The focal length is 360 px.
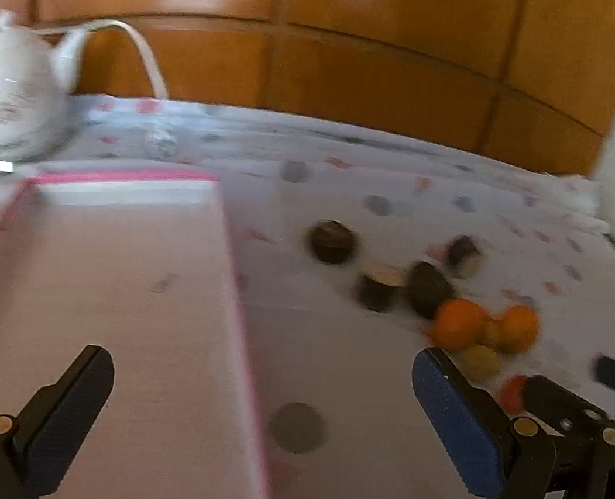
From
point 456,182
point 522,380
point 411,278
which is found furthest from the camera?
point 456,182

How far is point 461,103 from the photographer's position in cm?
53.0

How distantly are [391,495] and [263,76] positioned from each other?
20.04 inches

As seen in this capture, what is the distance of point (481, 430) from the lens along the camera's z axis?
6.9 centimetres

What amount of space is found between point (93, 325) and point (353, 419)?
0.169 m

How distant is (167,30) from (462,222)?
18.58 inches

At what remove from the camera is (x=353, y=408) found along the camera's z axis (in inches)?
7.80

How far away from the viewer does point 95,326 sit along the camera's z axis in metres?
0.193

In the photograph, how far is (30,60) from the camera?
10.71 inches

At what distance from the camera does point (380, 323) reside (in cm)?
26.0

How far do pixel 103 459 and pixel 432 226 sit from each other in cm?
37.8

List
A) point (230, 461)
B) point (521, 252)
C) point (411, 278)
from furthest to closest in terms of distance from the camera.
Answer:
1. point (521, 252)
2. point (411, 278)
3. point (230, 461)

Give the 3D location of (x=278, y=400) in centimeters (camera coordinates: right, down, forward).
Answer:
(-1.5, 8.6, 19.1)

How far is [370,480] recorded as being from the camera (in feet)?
0.534

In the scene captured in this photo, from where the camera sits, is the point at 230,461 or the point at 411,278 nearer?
the point at 230,461

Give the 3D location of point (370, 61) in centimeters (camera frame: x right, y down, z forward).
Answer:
(10.1, -27.7, 47.6)

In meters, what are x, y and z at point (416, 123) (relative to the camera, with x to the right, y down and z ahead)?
(0.183, -0.203, 0.546)

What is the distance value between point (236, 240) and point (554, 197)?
0.614 meters

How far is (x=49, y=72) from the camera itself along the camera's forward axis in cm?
29.9

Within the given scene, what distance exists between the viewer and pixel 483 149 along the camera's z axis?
0.586 m

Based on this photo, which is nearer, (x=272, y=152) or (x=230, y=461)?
(x=230, y=461)

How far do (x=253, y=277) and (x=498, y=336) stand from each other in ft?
0.658

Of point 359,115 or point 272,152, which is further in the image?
point 359,115
